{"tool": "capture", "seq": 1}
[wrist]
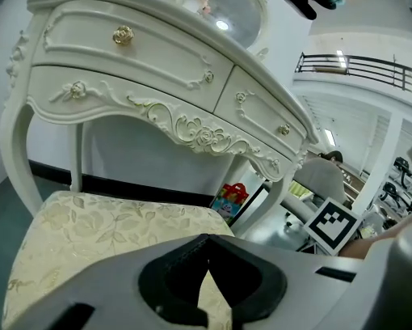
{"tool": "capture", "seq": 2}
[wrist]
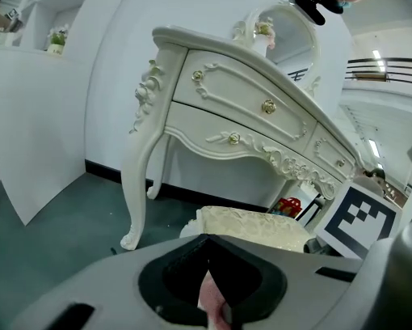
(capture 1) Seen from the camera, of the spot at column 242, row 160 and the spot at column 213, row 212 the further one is the spot at column 242, row 160.
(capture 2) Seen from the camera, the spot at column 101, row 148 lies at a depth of 670 mm.
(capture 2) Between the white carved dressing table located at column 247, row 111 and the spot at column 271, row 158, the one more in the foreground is the white carved dressing table located at column 247, row 111.
